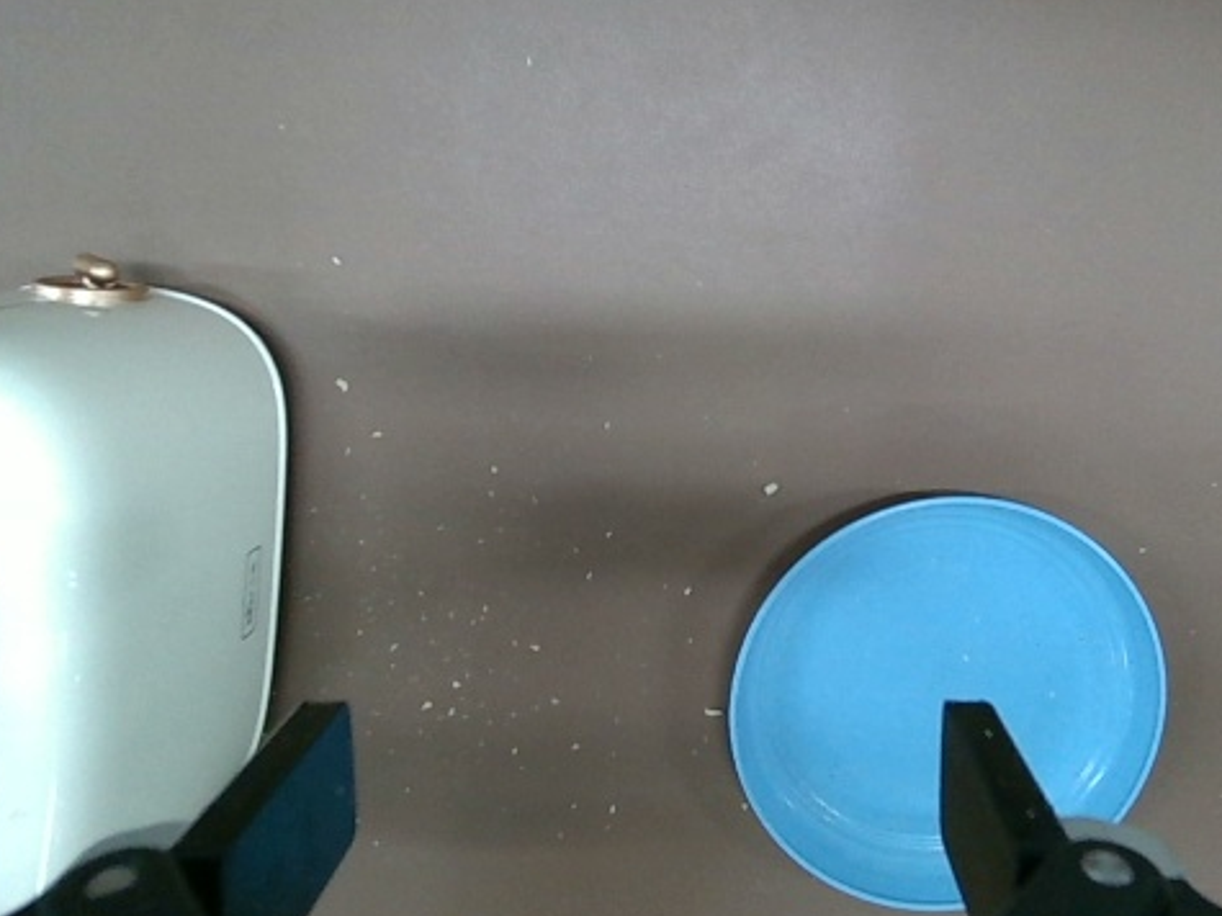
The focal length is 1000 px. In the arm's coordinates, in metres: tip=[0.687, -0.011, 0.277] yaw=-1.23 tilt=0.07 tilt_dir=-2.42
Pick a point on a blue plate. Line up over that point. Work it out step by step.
Blue plate: at (942, 598)
Where the gripper would land: (674, 386)
Error right in the picture ~ 0.121 m
Error up in the picture ~ -0.101 m
Picture right, in the arm's axes = (cos(yaw), sin(yaw)) = (cos(-1.23), sin(-1.23)) = (0.334, -0.942)
Picture up, in the arm's axes = (-sin(yaw), cos(yaw)) = (0.942, 0.334)
Move = error right * picture right + error up * picture up = 0.121 * (0.334, -0.942) + (-0.101) * (0.942, 0.334) = (-0.055, -0.148) m
New position = tip + move = (0.687, -0.011) + (-0.055, -0.148) = (0.632, -0.159) m
Distance to move = sqrt((-0.055)**2 + (-0.148)**2) = 0.158 m
Lined up already (within 0.02 m)? 0.158 >= 0.02, so no
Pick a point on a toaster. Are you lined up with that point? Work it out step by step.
Toaster: at (83, 425)
Where the gripper would land: (674, 386)
Error right in the picture ~ -0.174 m
Error up in the picture ~ 0.020 m (as if seen from straight overhead; perspective puts the point's pixel below the landing spot)
Picture right, in the arm's axes = (cos(yaw), sin(yaw)) = (cos(-1.23), sin(-1.23)) = (0.334, -0.942)
Picture up, in the arm's axes = (-sin(yaw), cos(yaw)) = (0.942, 0.334)
Move = error right * picture right + error up * picture up = -0.174 * (0.334, -0.942) + 0.020 * (0.942, 0.334) = (-0.039, 0.171) m
New position = tip + move = (0.687, -0.011) + (-0.039, 0.171) = (0.648, 0.160) m
Distance to move = sqrt((-0.039)**2 + 0.171**2) = 0.175 m
Lined up (within 0.02 m)? 0.175 >= 0.02, so no
